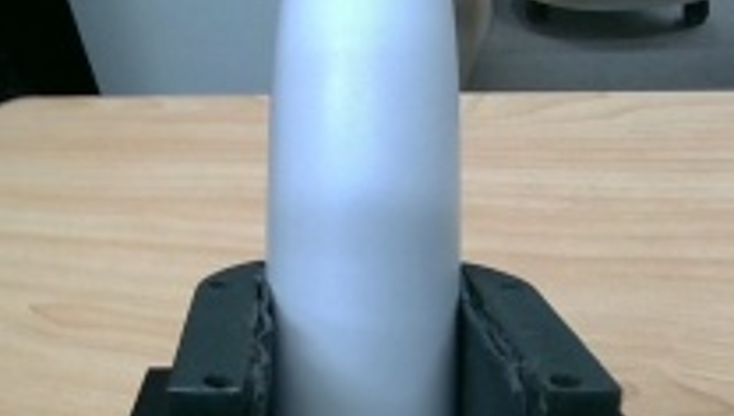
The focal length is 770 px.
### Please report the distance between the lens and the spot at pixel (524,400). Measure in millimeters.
77 mm

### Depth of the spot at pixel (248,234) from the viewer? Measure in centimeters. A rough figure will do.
32 cm

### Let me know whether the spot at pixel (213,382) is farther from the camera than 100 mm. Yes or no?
no

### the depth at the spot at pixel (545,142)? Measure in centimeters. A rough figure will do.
34 cm

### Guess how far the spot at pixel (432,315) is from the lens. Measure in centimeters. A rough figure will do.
9 cm

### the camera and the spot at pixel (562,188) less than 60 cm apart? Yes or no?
yes

